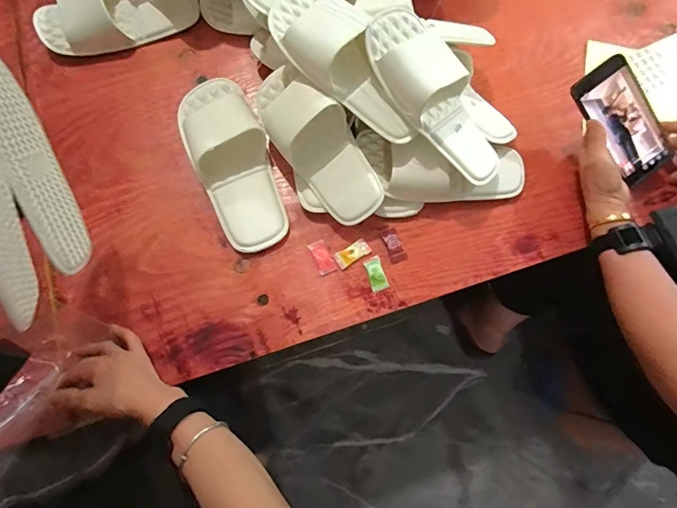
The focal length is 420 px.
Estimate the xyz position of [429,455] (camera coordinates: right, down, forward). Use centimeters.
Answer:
(20.1, 44.5, 91.7)

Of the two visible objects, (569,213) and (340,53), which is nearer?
(340,53)

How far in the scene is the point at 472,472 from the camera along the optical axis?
35.19 inches

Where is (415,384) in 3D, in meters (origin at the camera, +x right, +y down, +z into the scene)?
(0.178, 0.303, 0.966)

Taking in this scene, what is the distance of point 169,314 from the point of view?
20.72 inches

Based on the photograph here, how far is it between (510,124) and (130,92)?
543mm

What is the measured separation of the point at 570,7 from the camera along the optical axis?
2.124 feet

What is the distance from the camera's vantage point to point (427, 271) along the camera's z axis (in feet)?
1.790

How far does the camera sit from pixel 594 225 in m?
0.521

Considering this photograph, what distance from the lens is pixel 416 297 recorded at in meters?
0.536

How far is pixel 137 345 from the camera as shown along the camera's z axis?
0.505 meters

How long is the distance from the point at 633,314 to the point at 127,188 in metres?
0.647

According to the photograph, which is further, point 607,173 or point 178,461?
point 607,173

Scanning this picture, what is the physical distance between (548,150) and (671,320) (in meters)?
0.265

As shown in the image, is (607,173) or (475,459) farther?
(475,459)

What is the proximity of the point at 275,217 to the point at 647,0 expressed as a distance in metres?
0.666

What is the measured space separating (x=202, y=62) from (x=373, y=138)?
0.293m

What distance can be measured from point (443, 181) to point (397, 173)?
6.0 centimetres

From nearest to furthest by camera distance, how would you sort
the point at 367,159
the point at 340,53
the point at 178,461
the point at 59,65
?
the point at 178,461 < the point at 340,53 < the point at 367,159 < the point at 59,65

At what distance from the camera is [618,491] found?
86.9 cm

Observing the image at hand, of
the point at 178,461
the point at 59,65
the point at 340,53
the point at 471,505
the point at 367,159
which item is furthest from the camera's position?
the point at 471,505

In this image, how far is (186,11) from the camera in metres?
0.624

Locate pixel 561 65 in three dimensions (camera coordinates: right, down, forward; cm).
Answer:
(33.3, -28.1, 62.0)
